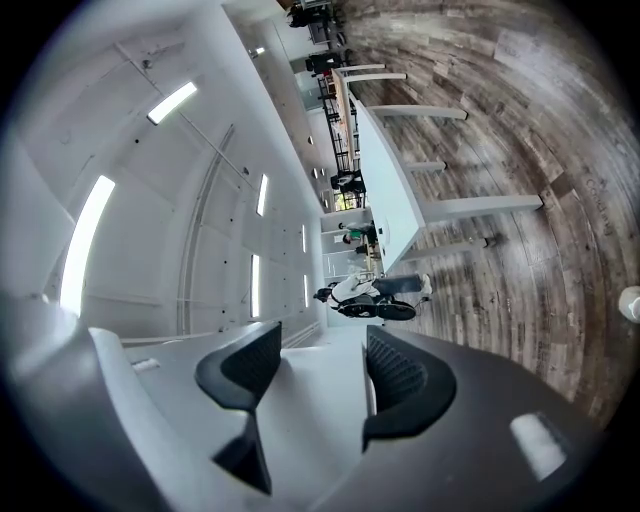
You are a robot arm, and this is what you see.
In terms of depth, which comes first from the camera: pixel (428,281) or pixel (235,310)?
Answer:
Pixel (428,281)
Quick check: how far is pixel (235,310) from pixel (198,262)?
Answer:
Approx. 1.27 meters
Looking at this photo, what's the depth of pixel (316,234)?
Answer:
Approx. 6.17 meters
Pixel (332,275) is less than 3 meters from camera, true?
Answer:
No
